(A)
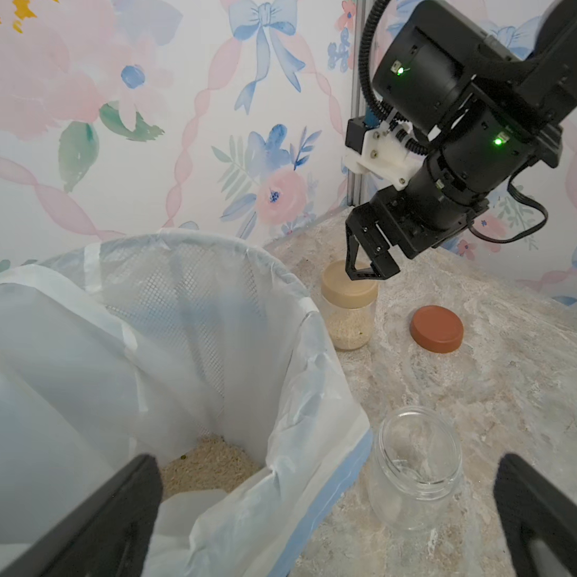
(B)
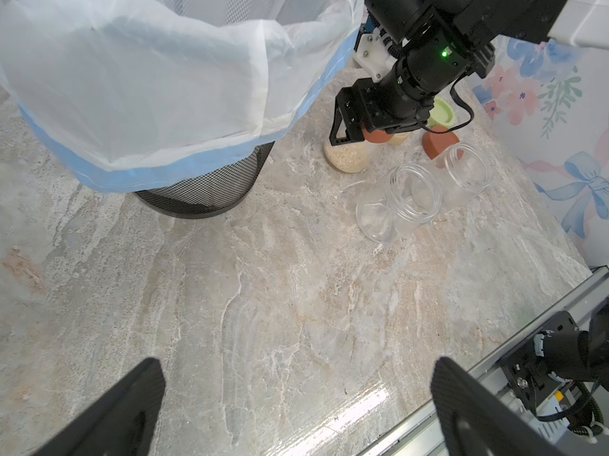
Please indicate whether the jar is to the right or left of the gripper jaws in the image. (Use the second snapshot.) right
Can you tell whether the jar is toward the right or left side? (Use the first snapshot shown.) right
